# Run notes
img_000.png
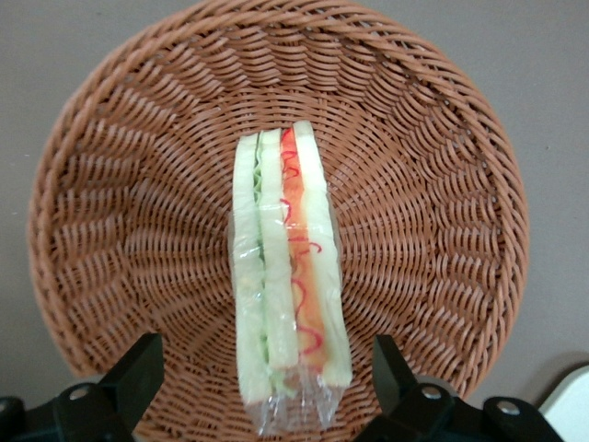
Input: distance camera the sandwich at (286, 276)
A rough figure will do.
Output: Approx. 16 centimetres
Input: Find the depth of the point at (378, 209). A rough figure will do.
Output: Approx. 25 centimetres
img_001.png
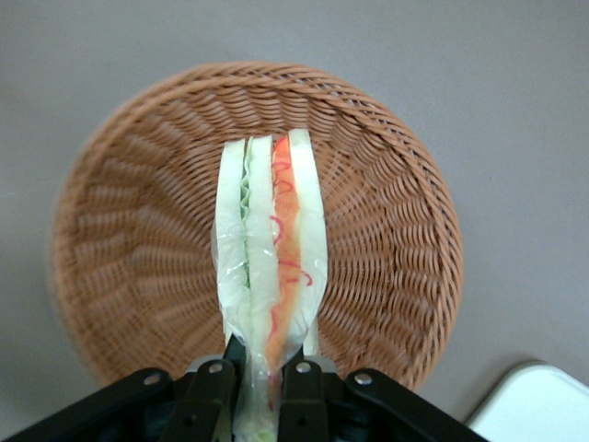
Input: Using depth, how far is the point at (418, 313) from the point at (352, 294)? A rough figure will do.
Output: Approx. 5 centimetres
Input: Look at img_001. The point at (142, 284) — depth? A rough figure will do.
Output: Approx. 30 centimetres
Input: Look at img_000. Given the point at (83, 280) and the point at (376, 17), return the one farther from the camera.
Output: The point at (83, 280)
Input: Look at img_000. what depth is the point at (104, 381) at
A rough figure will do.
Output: Approx. 11 centimetres
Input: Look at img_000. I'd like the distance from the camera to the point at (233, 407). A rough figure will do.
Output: Approx. 26 centimetres
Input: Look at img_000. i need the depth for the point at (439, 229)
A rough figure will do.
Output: Approx. 25 centimetres
